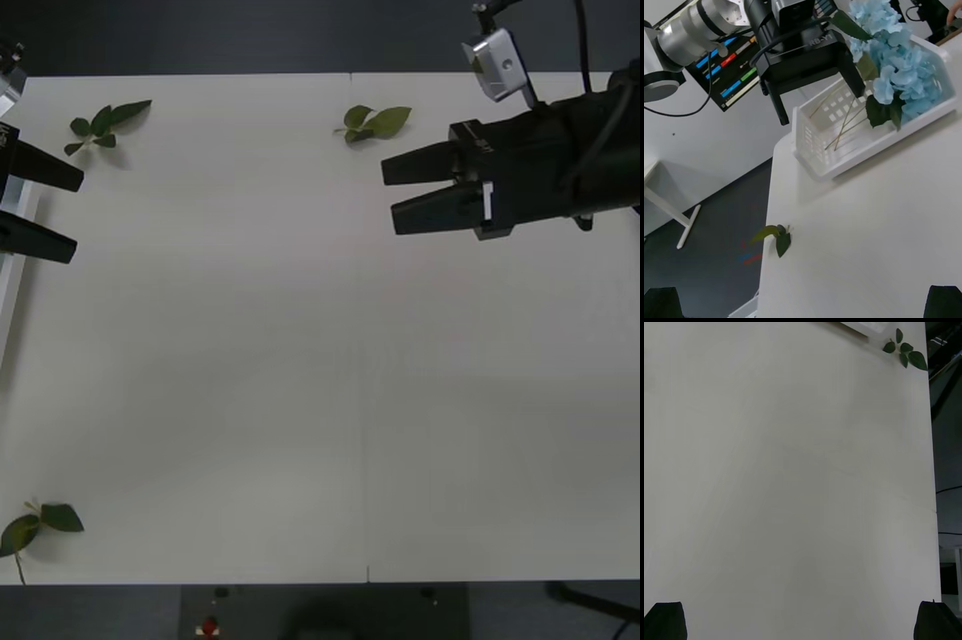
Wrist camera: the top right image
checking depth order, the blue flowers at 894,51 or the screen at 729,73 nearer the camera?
The blue flowers, I think.
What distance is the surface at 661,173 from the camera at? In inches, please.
114.5 inches.
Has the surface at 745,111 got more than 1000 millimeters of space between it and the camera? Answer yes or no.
yes
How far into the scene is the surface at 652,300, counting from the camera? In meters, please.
Its depth is about 0.089 meters.
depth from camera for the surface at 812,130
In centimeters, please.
It's about 79.9 centimeters away.
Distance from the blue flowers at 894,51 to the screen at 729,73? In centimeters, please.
They're about 142.5 centimeters apart.
